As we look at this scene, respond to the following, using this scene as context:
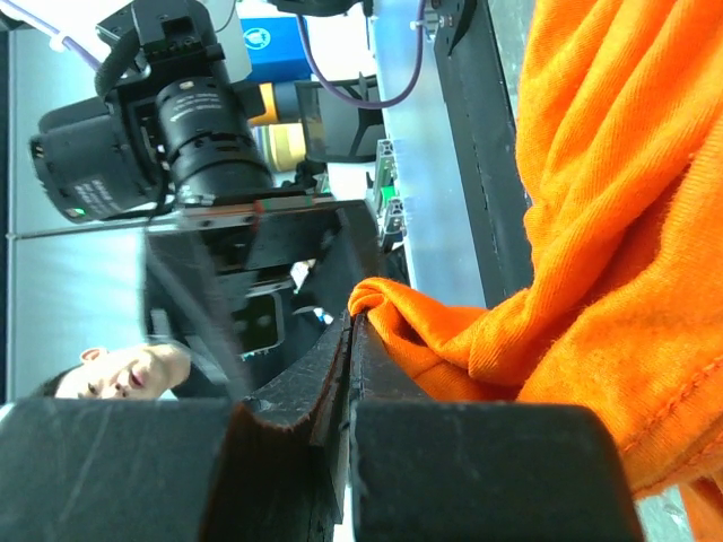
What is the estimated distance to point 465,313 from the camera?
0.14m

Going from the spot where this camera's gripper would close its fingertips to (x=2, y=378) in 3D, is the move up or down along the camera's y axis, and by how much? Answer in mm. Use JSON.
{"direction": "down", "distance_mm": 639}

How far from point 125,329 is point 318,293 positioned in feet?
9.21

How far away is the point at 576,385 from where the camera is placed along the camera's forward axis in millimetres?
105

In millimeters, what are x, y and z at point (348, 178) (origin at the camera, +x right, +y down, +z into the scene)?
(-107, -436, 2157)

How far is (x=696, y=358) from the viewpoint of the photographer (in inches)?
3.51

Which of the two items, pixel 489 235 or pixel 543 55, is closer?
pixel 543 55

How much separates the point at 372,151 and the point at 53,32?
70.71 inches

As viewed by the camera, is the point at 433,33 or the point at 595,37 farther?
the point at 433,33

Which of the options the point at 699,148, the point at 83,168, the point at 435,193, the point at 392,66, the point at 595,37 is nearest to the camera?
the point at 699,148

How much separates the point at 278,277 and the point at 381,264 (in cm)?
8.9

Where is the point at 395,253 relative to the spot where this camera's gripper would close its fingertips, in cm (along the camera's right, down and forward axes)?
(6.3, -5.3, 86.9)

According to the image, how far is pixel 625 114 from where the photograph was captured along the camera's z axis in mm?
104

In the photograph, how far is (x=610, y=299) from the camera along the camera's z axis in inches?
4.08

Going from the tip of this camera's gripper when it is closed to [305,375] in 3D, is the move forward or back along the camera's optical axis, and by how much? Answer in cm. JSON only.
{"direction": "back", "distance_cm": 5.7}

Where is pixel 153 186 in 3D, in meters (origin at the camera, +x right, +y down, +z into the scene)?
(-0.132, -0.050, 0.268)

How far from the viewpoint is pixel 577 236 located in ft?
0.36

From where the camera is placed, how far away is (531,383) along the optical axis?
0.12 m

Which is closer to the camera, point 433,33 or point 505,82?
point 505,82

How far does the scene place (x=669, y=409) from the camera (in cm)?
9.0

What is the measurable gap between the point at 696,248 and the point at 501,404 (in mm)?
82

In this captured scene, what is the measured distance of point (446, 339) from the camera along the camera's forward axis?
0.414 ft

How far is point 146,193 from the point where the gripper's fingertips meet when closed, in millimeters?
189

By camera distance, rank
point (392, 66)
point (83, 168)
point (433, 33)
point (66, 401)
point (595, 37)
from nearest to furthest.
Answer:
1. point (66, 401)
2. point (595, 37)
3. point (83, 168)
4. point (433, 33)
5. point (392, 66)

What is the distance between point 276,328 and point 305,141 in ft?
6.47

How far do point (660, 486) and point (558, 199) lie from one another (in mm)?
75

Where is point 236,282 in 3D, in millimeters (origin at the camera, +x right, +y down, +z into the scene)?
(-77, 8, 256)
